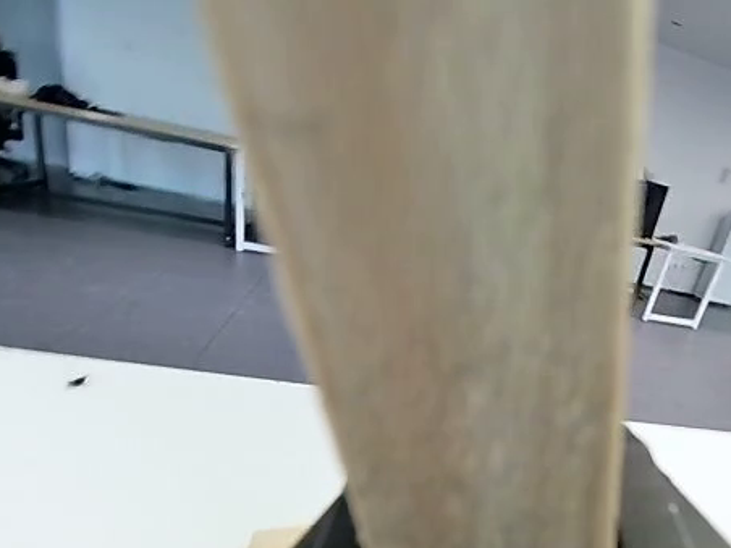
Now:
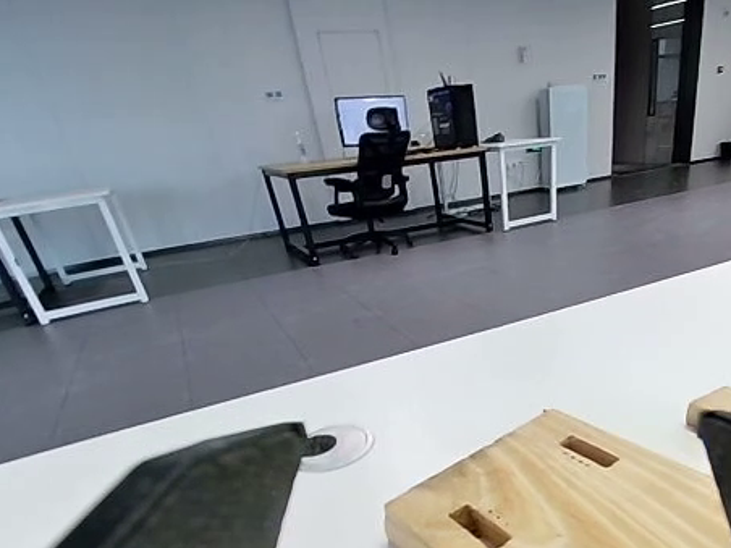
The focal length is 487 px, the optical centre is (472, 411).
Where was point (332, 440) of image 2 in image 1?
hidden
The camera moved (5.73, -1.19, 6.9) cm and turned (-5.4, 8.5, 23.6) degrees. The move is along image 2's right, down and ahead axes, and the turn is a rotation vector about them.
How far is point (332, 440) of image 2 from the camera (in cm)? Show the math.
In image 1: hidden, so can't triangulate
Depth ≈ 37.5 cm
